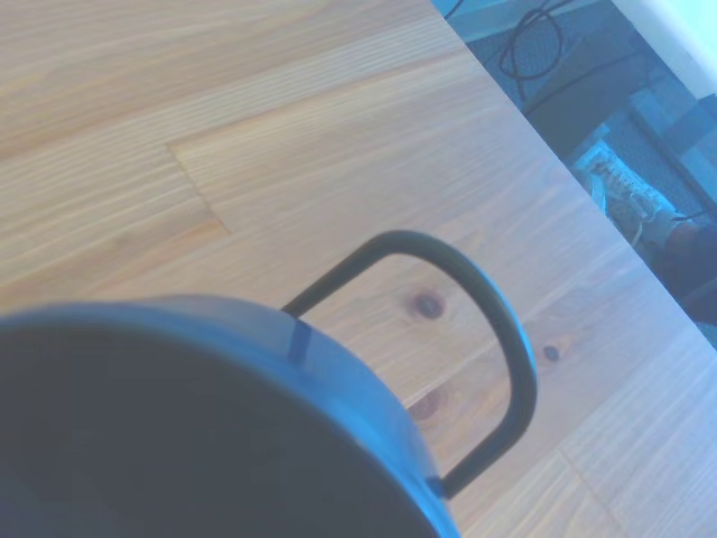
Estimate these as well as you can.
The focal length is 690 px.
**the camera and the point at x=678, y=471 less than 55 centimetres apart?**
yes

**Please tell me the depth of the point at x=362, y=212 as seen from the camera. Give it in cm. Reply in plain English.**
The camera is separated from the point at x=362, y=212 by 29.8 centimetres.

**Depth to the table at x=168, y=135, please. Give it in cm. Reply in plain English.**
The z-distance from the camera to the table at x=168, y=135 is 28.0 centimetres.

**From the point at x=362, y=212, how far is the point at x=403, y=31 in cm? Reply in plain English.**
The point at x=362, y=212 and the point at x=403, y=31 are 12.3 centimetres apart.

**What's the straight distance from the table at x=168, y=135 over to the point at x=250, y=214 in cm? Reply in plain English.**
The 3D distance between the table at x=168, y=135 and the point at x=250, y=214 comes to 4.7 centimetres.

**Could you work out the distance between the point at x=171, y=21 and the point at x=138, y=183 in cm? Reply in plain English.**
The straight-line distance between the point at x=171, y=21 and the point at x=138, y=183 is 8.9 centimetres.

